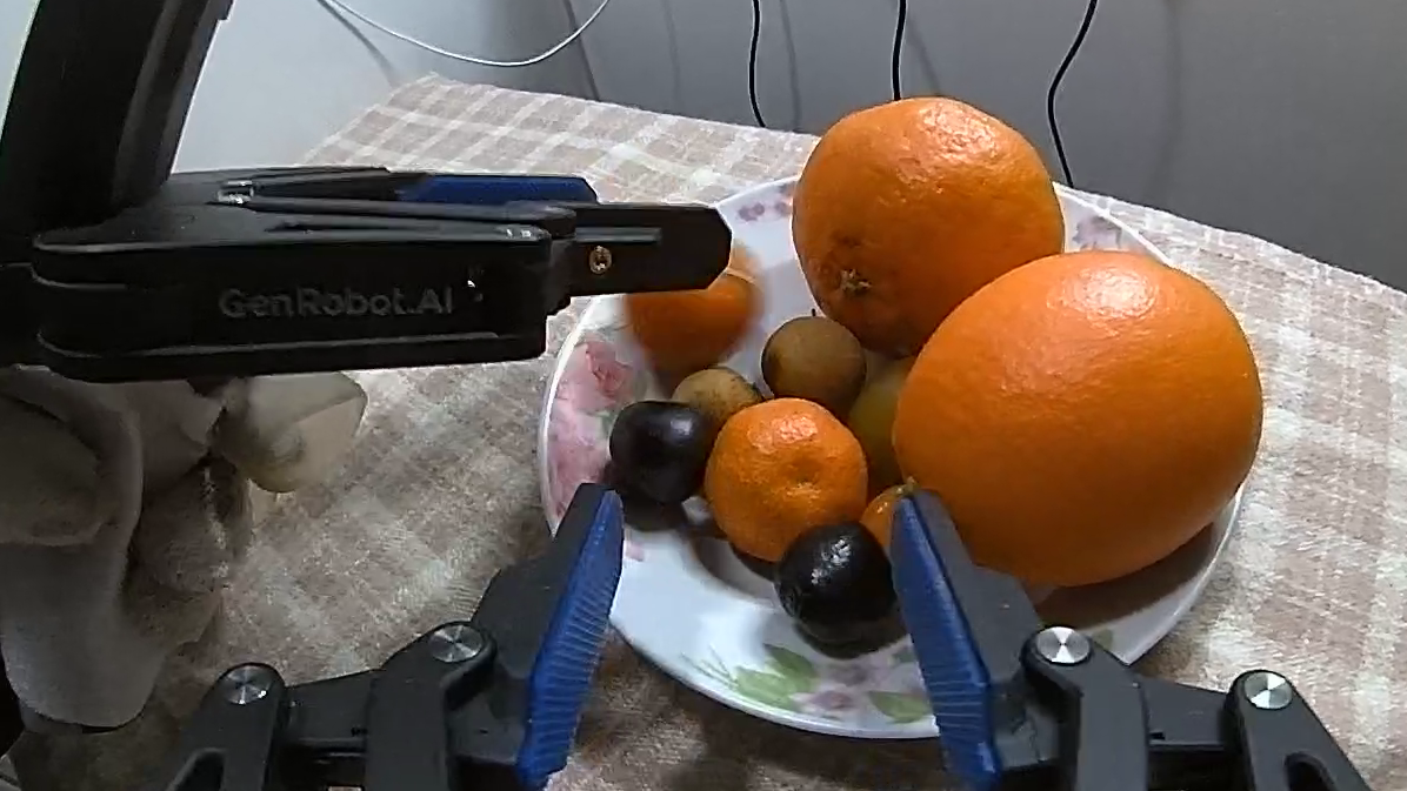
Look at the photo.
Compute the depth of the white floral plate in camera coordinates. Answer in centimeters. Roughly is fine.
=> around 14 cm
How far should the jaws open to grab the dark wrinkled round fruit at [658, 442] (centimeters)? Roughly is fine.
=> around 2 cm
